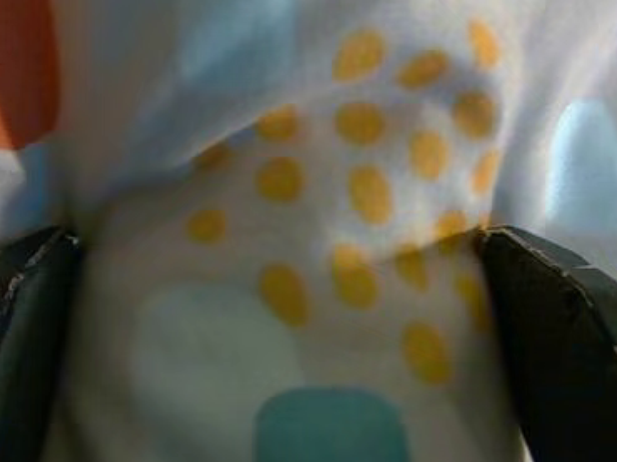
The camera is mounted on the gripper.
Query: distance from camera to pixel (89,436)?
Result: 8.5 centimeters
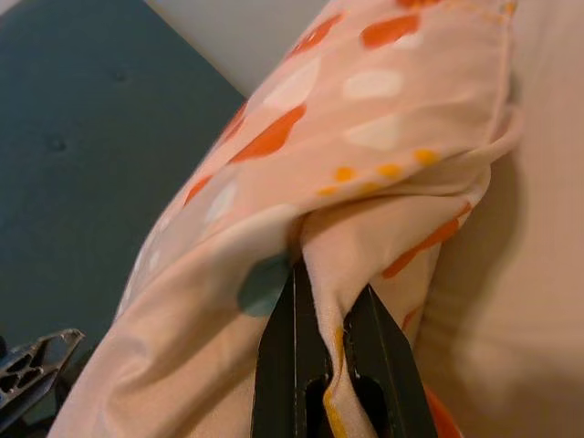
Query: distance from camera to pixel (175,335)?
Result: 8.8 centimeters
